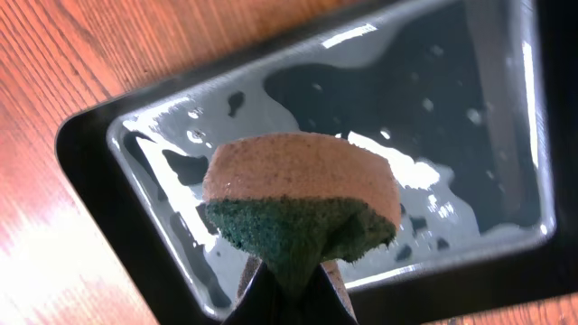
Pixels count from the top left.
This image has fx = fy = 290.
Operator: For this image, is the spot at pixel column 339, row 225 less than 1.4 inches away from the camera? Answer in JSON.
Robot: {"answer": false}
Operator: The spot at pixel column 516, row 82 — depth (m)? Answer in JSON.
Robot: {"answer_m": 0.162}
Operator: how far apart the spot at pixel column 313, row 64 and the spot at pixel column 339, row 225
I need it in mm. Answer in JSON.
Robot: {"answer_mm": 117}
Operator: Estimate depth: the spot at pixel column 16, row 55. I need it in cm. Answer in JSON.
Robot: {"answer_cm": 18.3}
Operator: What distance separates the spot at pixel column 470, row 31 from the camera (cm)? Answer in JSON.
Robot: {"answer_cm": 15.5}
